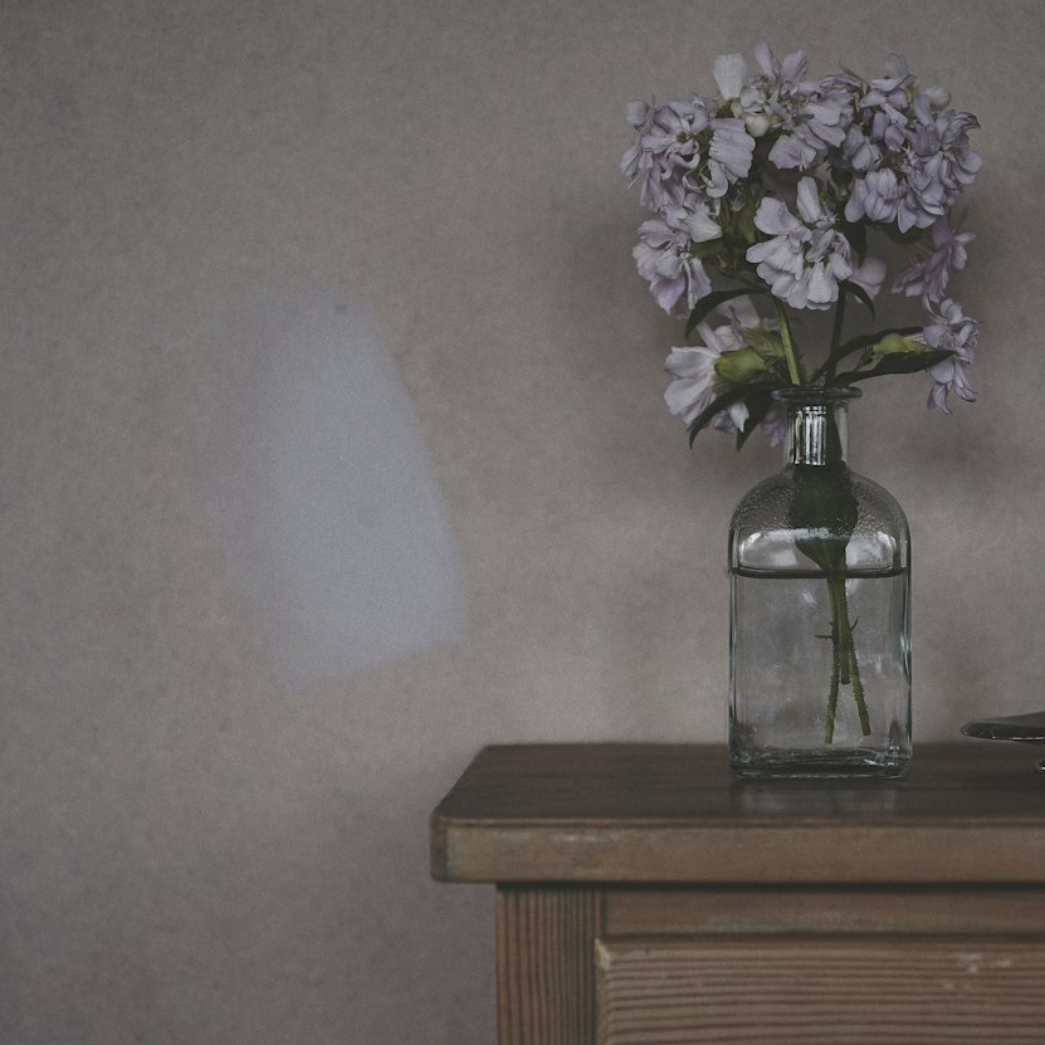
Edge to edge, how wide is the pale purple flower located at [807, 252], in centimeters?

~4.3 cm.

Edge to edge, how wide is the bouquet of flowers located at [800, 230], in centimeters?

~16.2 cm.

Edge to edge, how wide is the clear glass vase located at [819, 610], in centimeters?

~8.5 cm.

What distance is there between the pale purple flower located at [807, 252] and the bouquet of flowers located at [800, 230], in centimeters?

~1.0 cm.

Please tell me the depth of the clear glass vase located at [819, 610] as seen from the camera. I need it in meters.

~0.905 m.

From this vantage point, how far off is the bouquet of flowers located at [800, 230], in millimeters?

~880 mm.

